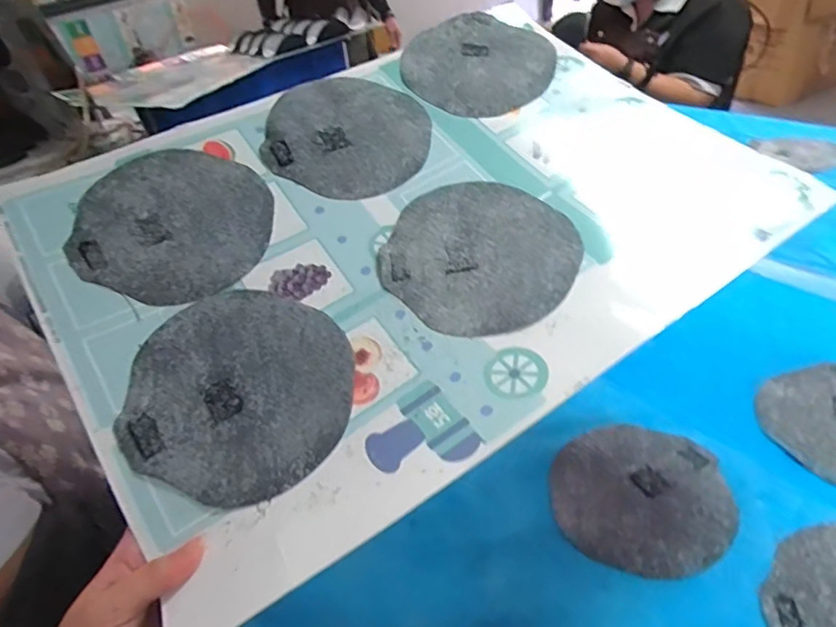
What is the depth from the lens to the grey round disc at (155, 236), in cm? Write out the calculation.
Edges: (72, 226), (272, 226)
True size parallel to the image plane ≈ 16.3 cm
Apparent size = 272 - 72 = 200 px
Focal length ≈ 560 px
Depth = focal length · true size / apparent size = 560 · 16.3 / 200 = 45.6 cm
